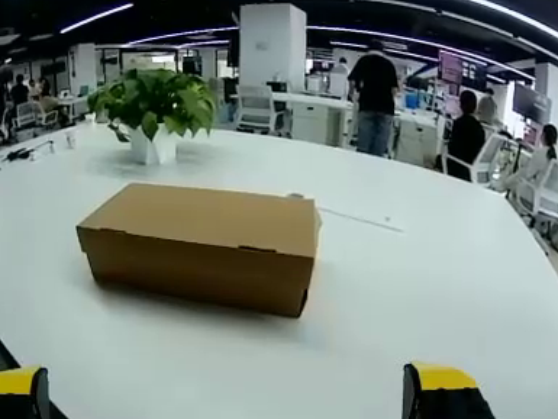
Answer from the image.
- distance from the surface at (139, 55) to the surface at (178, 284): 22.1 feet
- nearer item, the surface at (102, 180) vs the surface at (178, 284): The surface at (178, 284)
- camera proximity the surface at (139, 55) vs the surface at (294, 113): The surface at (294, 113)
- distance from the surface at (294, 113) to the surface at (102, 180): 9.4 feet
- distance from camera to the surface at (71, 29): 15.7 feet
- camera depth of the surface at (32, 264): 1.2 feet
